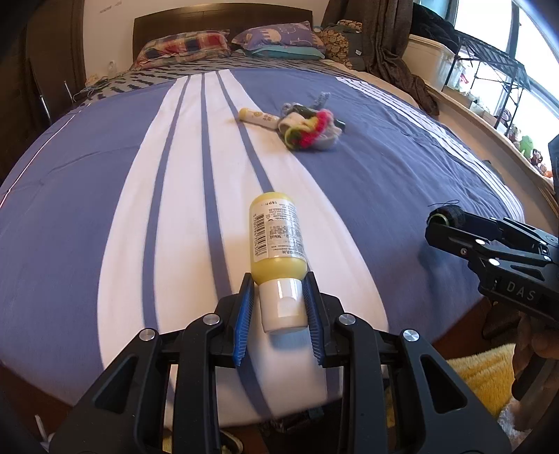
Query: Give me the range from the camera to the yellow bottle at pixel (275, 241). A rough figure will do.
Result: around 11 centimeters
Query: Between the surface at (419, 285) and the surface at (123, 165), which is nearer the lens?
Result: the surface at (419, 285)
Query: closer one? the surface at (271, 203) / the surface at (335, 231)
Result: the surface at (271, 203)
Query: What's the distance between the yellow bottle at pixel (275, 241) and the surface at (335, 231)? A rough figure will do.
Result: around 7 centimeters
